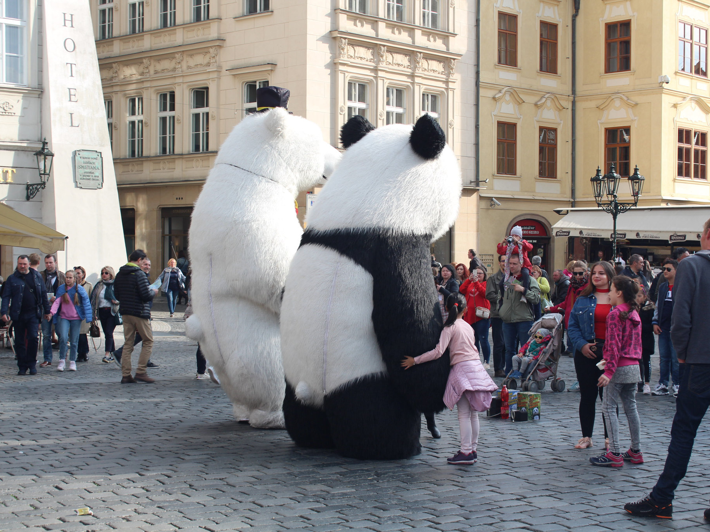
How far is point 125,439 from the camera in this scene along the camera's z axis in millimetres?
6575

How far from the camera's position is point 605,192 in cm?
2930

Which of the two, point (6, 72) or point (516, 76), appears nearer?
point (6, 72)

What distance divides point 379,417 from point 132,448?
208 cm

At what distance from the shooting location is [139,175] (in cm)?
2625

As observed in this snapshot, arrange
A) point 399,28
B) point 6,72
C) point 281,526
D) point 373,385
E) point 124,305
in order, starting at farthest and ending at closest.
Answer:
1. point 399,28
2. point 6,72
3. point 124,305
4. point 373,385
5. point 281,526

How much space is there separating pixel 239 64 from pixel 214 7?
2136mm

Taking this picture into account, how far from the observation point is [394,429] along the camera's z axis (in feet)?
18.5

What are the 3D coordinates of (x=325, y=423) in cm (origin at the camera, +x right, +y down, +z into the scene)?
(-22, 119, 598)

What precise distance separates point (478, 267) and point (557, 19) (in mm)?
18674

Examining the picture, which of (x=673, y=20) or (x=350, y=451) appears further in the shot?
(x=673, y=20)

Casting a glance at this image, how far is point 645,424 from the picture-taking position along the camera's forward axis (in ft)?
24.5

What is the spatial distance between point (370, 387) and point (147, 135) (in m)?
22.2

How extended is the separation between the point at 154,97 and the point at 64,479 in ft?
72.4

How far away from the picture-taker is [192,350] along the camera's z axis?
14.0 meters

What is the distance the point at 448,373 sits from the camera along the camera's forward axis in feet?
18.5

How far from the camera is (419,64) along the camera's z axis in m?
24.8

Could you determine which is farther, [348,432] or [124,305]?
[124,305]

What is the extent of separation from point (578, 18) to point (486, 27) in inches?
181

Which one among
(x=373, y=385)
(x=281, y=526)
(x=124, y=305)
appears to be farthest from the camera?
(x=124, y=305)

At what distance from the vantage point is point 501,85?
27133mm

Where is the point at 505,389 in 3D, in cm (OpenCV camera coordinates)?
(147, 121, 775)

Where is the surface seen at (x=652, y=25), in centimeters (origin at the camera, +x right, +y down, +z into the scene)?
(1046, -845, 2775)
